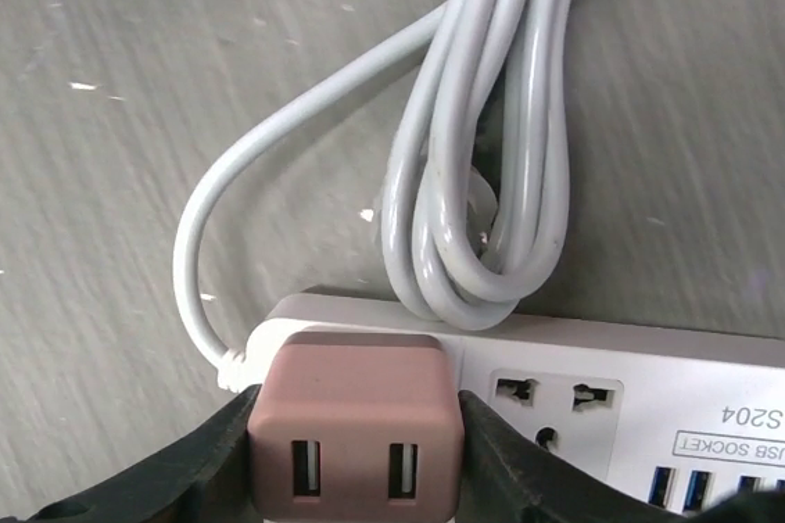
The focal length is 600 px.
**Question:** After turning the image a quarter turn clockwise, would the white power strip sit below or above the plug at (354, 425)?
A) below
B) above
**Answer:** A

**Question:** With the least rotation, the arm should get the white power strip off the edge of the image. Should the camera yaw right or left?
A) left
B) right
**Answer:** A

